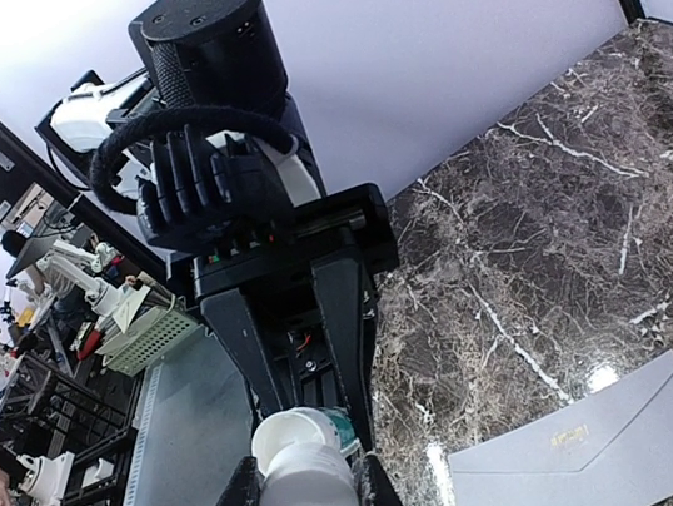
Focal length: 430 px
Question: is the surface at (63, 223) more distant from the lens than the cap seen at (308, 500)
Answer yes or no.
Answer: yes

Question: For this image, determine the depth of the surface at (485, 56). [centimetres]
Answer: 61.9 cm

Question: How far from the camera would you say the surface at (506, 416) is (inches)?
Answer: 13.6 in

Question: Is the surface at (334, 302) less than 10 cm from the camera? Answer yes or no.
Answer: no

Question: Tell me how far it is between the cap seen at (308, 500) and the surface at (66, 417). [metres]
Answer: 3.400 m

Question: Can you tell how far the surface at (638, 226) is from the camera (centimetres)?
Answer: 36.4 cm

